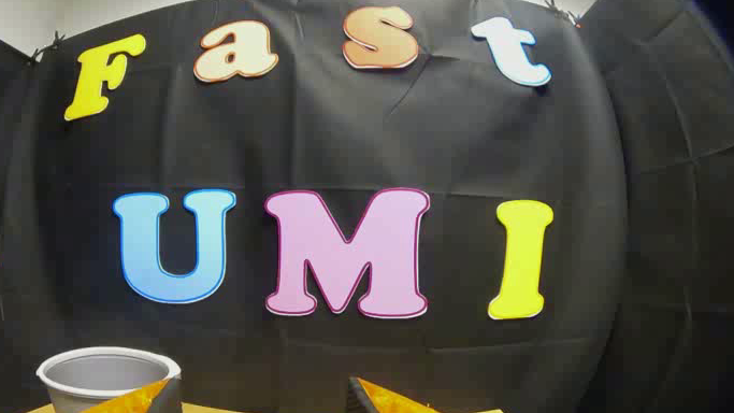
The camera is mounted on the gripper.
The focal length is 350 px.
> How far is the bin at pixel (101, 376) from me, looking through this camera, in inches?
15.4 inches.
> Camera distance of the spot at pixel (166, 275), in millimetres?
738 millimetres.
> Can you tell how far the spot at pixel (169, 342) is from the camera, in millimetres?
712 millimetres.
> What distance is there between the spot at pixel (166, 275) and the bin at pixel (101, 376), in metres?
0.380 metres.
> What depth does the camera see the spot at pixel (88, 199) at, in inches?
29.7 inches.
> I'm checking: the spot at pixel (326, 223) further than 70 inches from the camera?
No.
